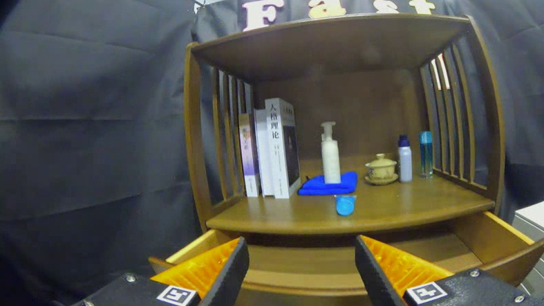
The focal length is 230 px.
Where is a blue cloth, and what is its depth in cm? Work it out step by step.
Pixel: (315, 187)
Endpoints: (300, 188), (356, 181)
Size in pixels = sqrt((356 - 300)^2 + (188 - 181)^2) = 56 px
Actual size: about 14.0 cm
Depth = focal length * actual size / size in pixels = 230 * 14.0 / 56 = 57.5 cm
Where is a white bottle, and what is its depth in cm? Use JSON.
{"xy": [327, 145], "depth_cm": 56.7}
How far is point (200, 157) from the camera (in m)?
0.389
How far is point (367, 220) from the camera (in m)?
0.339
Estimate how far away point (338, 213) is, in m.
0.386
